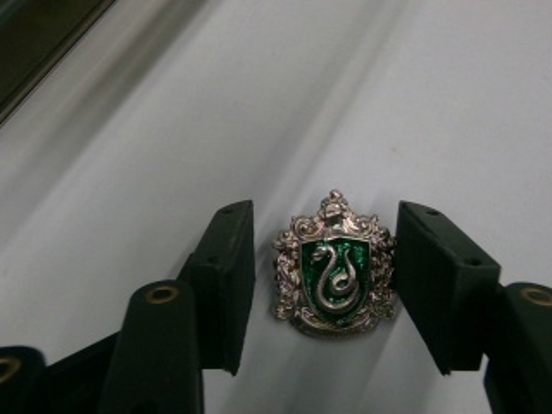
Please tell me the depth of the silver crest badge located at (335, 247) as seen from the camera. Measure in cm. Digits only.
9.7

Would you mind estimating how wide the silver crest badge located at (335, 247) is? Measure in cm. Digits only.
3.0

